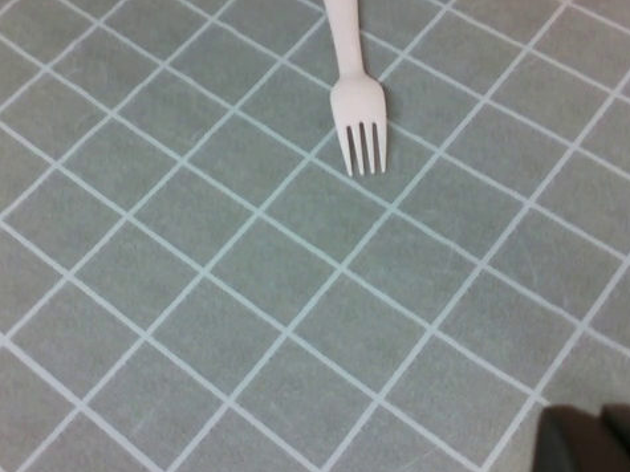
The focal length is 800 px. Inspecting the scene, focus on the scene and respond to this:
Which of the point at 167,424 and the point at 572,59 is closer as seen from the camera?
the point at 167,424

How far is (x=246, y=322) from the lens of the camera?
35.7cm

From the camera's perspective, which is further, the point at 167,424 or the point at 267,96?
the point at 267,96

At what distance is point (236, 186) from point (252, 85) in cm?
6.1

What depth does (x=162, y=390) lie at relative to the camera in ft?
1.123

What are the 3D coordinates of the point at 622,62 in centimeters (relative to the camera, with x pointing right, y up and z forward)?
(15.6, 8.8, 42.4)

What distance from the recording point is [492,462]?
13.00 inches

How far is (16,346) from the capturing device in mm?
351

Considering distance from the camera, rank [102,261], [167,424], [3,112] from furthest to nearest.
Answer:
[3,112] > [102,261] > [167,424]

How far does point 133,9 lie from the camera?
0.442m

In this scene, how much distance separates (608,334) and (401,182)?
4.50 inches

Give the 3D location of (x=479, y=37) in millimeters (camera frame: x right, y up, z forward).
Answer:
(86, 104, 432)

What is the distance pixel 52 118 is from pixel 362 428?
0.221m

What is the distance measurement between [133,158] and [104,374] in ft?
0.367

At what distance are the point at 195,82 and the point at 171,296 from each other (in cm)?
12.1

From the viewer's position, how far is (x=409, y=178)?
1.286 feet

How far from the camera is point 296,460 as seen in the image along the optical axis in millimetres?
329

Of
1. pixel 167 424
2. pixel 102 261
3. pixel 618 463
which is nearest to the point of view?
pixel 618 463

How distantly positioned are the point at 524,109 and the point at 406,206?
82 mm

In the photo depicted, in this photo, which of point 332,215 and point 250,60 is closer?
point 332,215

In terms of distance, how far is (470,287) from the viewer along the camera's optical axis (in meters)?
0.366

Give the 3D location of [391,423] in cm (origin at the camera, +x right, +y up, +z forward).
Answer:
(3.2, -7.8, 33.7)

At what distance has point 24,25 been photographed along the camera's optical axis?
43.7 centimetres
